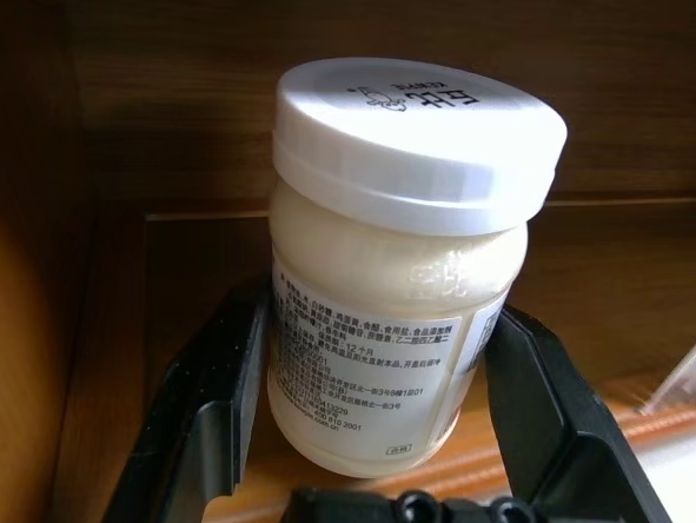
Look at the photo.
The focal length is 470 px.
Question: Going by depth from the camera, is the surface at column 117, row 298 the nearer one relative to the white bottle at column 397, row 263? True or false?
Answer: False

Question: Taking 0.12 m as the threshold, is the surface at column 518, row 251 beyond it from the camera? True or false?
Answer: False

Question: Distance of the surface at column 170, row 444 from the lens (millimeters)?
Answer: Estimated at 63 mm.

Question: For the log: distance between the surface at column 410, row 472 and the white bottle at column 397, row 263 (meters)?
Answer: approx 0.06 m

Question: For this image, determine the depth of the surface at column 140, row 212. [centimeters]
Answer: Close to 20 cm.

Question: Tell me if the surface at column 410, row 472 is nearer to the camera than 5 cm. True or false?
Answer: False

